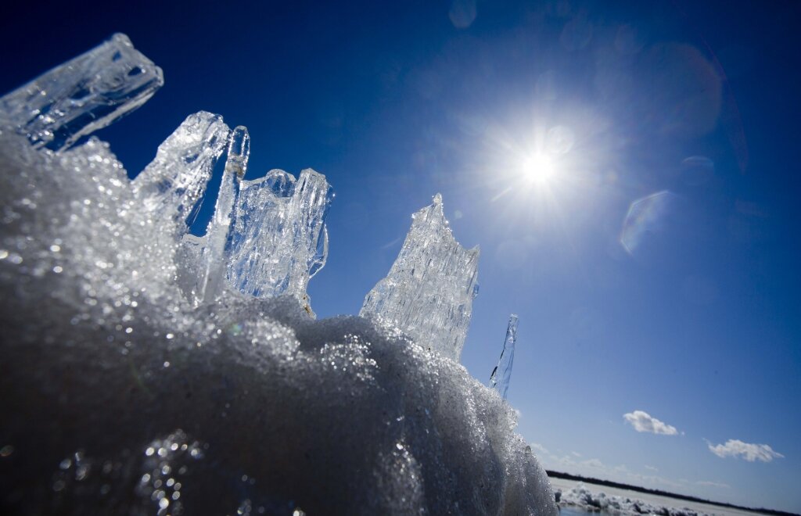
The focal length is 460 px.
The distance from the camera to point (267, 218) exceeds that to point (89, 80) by 27.1 cm.
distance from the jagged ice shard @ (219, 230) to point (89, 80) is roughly 14.3 cm
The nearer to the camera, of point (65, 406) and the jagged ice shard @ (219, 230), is point (65, 406).
